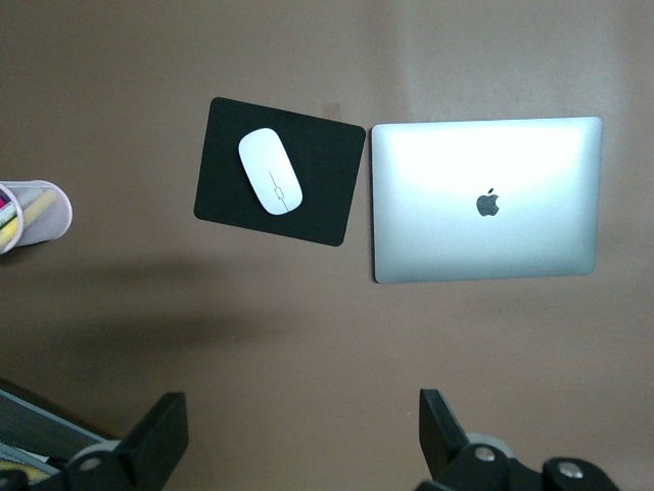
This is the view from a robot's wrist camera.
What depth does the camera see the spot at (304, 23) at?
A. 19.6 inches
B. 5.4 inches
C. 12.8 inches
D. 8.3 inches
A. 19.6 inches
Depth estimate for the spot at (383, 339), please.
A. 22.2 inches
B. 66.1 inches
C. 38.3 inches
A. 22.2 inches
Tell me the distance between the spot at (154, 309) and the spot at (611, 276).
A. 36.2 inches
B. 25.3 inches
B. 25.3 inches
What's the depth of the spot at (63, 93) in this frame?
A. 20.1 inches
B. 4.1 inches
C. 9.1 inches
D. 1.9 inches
A. 20.1 inches
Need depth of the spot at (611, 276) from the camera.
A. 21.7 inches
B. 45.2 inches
A. 21.7 inches
